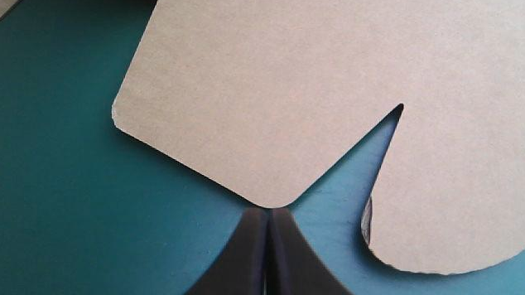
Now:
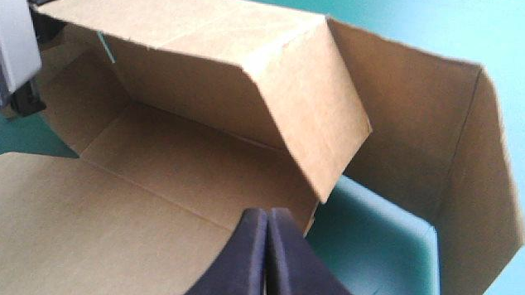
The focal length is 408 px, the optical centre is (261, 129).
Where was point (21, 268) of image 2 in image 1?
out of view
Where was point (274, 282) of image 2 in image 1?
on the gripper
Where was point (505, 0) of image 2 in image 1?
out of view
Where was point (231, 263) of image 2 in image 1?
on the gripper
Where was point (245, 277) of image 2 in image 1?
on the gripper
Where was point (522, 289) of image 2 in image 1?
out of view
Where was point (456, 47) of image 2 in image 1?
out of view
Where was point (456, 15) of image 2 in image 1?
out of view
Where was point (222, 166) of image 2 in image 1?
out of view
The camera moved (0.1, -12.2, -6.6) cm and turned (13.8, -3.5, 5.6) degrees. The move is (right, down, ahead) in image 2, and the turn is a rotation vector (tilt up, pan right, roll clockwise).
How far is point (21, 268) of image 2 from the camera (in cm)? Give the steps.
In image 1: out of view, so can't triangulate
Depth ≈ 38.2 cm
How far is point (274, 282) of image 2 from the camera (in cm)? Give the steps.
In image 1: it moves with the camera, so can't triangulate
Depth ≈ 9.1 cm
